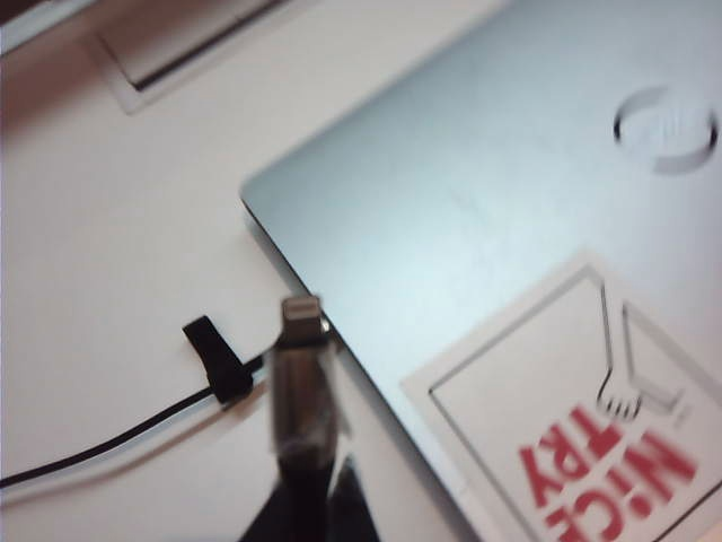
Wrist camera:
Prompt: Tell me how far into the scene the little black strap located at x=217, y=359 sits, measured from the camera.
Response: approximately 22.6 centimeters

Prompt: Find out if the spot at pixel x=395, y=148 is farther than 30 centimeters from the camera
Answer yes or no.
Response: no

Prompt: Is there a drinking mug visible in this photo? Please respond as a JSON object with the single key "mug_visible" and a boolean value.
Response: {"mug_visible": false}

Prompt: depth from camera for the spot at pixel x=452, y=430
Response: approximately 17.9 centimeters

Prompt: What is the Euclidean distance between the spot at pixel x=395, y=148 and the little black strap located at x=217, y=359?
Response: approximately 12.9 centimeters

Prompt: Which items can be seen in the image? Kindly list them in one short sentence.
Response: The image shows a closed silver laptop with a sticker, a black cable with a black strap, and part of a gripper.

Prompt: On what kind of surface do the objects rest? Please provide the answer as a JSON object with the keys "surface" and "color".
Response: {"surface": "flat tabletop", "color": "white"}

